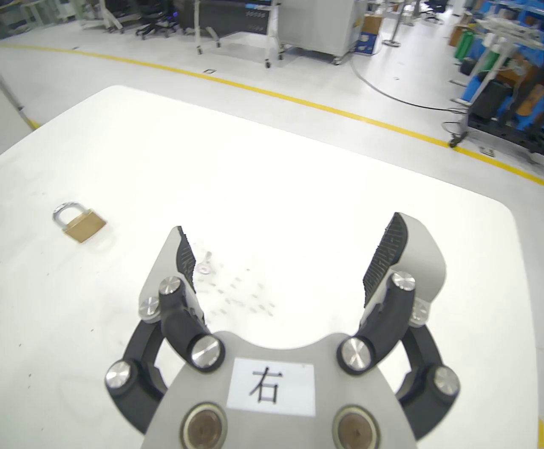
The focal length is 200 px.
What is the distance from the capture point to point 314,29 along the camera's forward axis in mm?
2358

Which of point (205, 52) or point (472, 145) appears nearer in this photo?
point (472, 145)

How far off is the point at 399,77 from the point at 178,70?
258.4 cm

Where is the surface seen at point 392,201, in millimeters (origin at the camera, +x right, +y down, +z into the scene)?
(189, -21, 327)

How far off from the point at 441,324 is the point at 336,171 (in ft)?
0.853

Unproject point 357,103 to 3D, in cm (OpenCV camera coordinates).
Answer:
(76.7, -105.4, 189.7)

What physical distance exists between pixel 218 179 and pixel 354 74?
2.667 meters

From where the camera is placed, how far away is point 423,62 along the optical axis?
2581 mm

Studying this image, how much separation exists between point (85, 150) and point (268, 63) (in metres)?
2.604

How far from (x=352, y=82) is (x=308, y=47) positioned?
2.997ft

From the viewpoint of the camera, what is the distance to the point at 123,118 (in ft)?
1.456

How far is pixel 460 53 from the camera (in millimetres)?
2728

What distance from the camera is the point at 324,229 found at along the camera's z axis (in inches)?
11.56

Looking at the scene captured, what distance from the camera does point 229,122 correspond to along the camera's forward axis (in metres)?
0.436

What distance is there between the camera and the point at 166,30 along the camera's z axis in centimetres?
307.2

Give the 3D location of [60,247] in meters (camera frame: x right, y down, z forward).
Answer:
(-0.320, 0.049, 0.270)

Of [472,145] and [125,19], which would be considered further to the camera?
[125,19]

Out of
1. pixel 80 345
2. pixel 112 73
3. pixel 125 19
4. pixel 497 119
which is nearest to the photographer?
pixel 80 345

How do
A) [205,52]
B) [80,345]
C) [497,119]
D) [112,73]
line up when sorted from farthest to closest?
[205,52], [112,73], [497,119], [80,345]

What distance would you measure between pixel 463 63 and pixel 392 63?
933 mm

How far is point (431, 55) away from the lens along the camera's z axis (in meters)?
2.778

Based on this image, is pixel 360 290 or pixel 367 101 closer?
pixel 360 290

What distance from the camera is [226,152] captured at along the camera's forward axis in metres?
0.383
